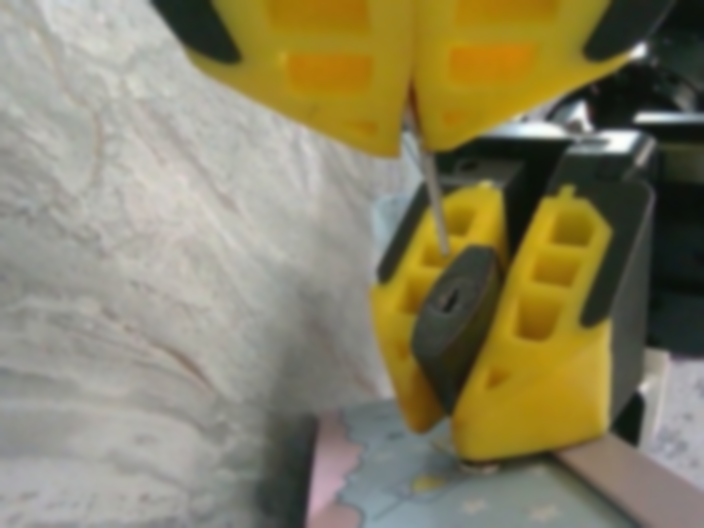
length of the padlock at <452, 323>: 0.034 metres
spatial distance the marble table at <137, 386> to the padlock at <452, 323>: 0.070 metres
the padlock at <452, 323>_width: 0.016 metres
